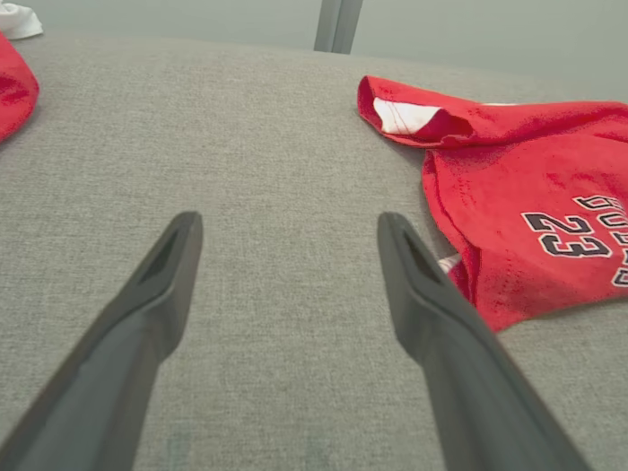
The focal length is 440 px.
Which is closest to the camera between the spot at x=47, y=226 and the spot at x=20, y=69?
spot at x=47, y=226
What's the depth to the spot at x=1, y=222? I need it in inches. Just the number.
7.5
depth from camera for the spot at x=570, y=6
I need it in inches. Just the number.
30.3
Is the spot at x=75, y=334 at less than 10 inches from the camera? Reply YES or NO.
YES.
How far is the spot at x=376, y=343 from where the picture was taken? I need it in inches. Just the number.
7.5
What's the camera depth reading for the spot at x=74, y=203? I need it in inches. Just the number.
8.2
